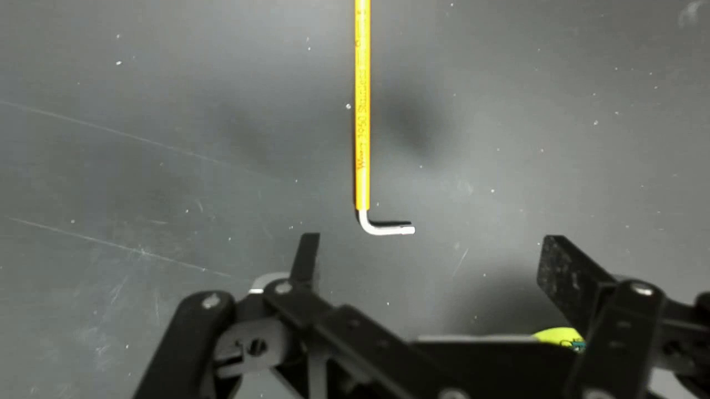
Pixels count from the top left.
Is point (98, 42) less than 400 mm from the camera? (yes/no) yes
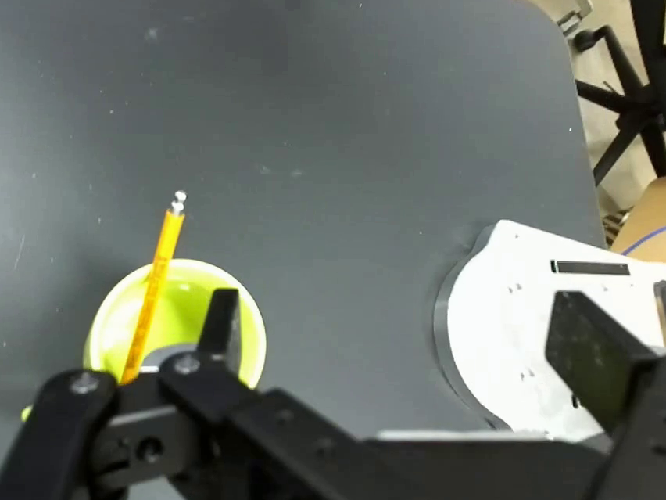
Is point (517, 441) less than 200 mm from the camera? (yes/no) yes
